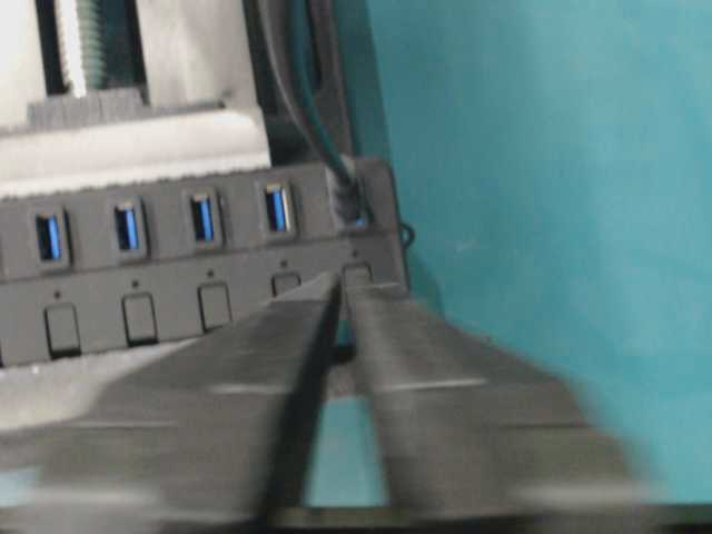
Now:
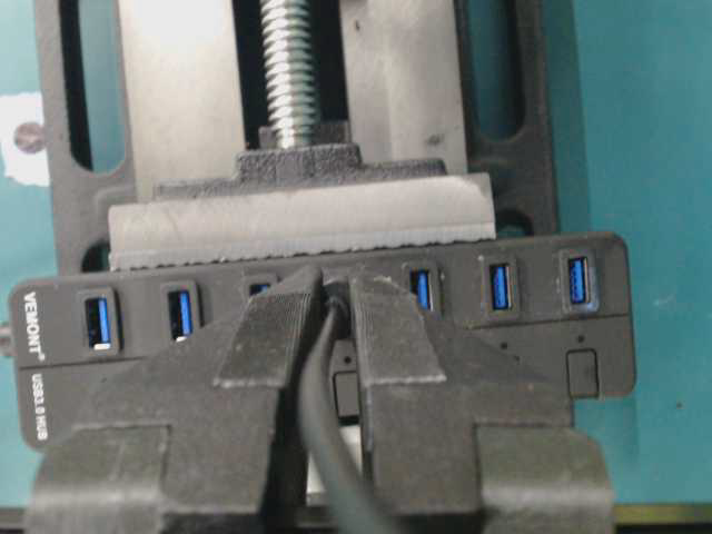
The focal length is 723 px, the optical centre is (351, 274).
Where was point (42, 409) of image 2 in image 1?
out of view
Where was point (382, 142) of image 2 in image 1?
[177, 96]
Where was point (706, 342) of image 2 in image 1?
[509, 280]
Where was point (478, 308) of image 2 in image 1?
[257, 230]
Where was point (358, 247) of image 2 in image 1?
[142, 180]
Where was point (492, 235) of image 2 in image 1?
[267, 163]
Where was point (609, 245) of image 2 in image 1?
[376, 169]
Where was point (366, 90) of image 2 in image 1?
[160, 51]
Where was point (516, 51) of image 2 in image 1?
[312, 23]
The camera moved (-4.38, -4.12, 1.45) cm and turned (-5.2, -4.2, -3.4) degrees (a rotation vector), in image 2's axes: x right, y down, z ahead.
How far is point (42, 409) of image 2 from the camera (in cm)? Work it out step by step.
Match in image 1: out of view, so can't triangulate
Estimated depth ≈ 18.7 cm
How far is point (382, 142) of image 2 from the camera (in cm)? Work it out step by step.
Match in image 1: (177, 96)
Lens distortion: small
Corrected for the turn = (177, 96) rotated by (5.2, 4.2, 3.4) degrees = (241, 19)
Shift in x = 241 - 382 = -141 px
Pixels from centre = 241 - 351 = -110 px
Depth = (focal length · move right - pixels from centre · move ahead) / shift = (723 · (-4.38) - (-110) · 1.45) / (-141) = (-3166.74 - (-159.5)) / (-141) = -3007.24 / (-141) = 21.3 cm
